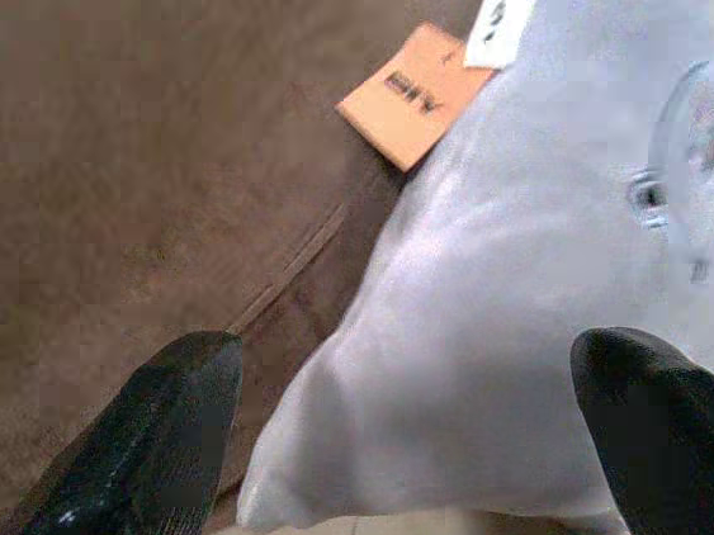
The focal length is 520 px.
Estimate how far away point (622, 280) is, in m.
0.166
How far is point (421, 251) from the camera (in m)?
0.165
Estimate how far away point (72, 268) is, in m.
0.196
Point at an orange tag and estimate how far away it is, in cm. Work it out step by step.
Pixel: (405, 108)
Edges: (369, 141), (464, 46)
Size in the image = √((464 − 369)² + (141 − 46)²) = 134 px
True size ≈ 4.8 cm
Distance from the camera = focal length × true size / size in the image = 520 × 4.8 / 134 = 18.6 cm
